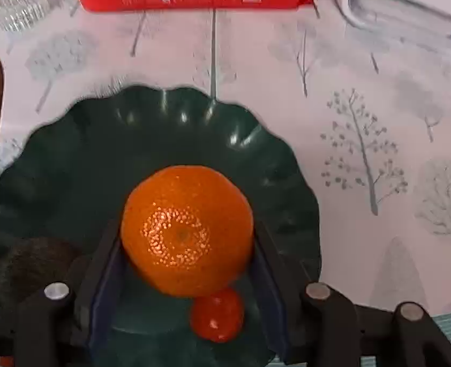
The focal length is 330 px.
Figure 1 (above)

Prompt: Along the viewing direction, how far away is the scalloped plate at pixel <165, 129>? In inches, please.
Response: 10.1 inches

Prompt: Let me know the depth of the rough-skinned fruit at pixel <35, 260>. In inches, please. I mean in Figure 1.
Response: 6.3 inches

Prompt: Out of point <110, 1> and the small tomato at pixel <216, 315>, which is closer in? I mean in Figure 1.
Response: The small tomato at pixel <216, 315>

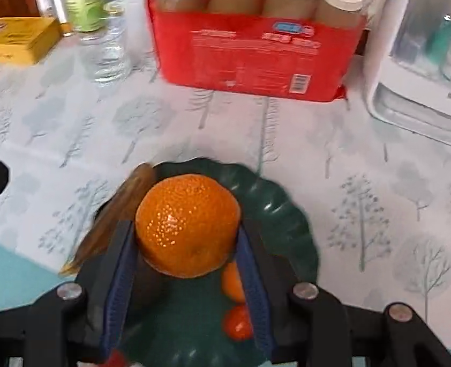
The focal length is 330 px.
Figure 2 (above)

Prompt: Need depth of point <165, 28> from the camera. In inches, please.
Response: 15.1 inches

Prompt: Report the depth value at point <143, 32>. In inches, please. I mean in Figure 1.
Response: 12.9 inches

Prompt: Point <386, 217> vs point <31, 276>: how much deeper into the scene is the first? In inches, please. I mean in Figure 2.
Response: 2.6 inches

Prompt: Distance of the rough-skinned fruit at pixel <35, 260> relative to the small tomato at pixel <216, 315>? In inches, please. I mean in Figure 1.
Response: 4.3 inches

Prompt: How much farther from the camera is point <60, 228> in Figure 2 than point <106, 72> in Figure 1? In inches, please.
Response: 2.0 inches

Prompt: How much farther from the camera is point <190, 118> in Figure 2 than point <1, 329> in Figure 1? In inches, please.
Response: 15.3 inches

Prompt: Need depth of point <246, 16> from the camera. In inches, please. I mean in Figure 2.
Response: 14.0 inches

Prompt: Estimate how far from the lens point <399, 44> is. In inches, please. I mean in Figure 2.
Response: 14.0 inches

